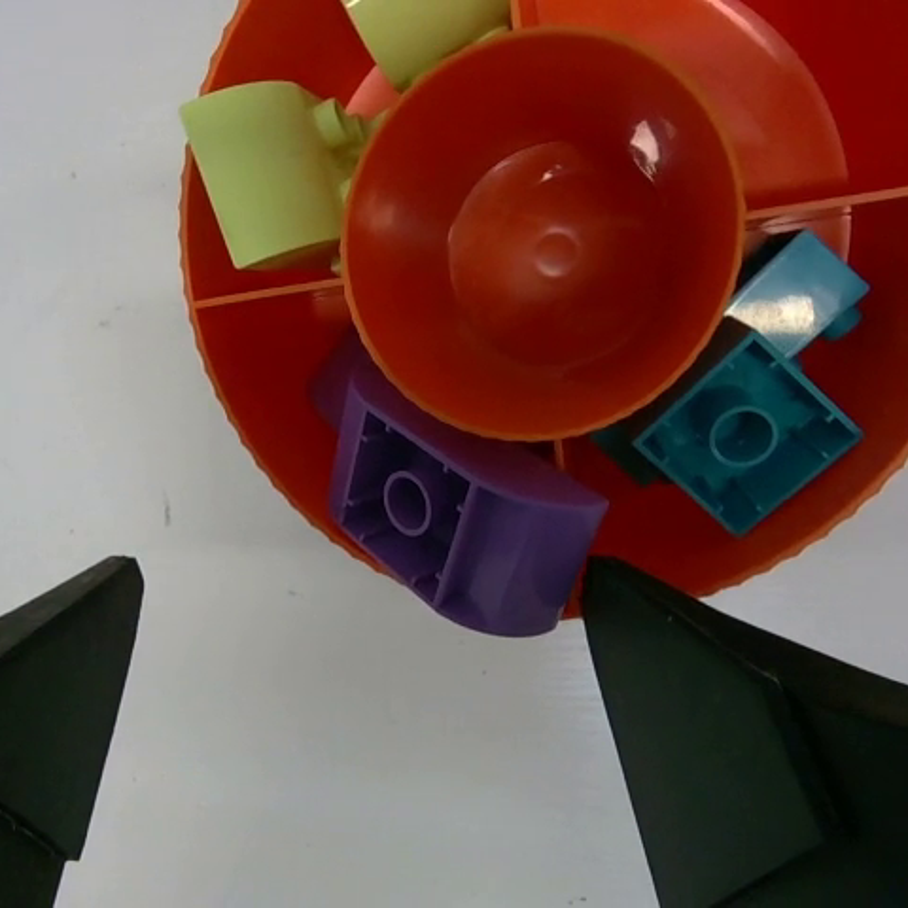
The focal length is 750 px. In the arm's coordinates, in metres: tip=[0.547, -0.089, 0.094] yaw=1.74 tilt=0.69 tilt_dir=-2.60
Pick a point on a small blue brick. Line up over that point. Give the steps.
Small blue brick: pixel (744, 434)
Going straight down, the gripper lands at: (369, 559)
Error right in the picture ≈ 0.072 m
Error up in the picture ≈ 0.028 m
Picture right, in the arm's axes = (cos(yaw), sin(yaw)) = (cos(1.74), sin(1.74)) = (-0.168, 0.986)
Picture up, in the arm's axes = (-sin(yaw), cos(yaw)) = (-0.986, -0.168)
Move = error right × picture right + error up × picture up = 0.072 × (-0.168, 0.986) + 0.028 × (-0.986, -0.168) = (-0.040, 0.066) m
Goal = tip + move = (0.547, -0.089) + (-0.040, 0.066) = (0.507, -0.023) m
Length of the move = √((-0.040)² + 0.066²) = 0.077 m
Already lined up (within 0.02 m)? 0.077 ≥ 0.02, so no
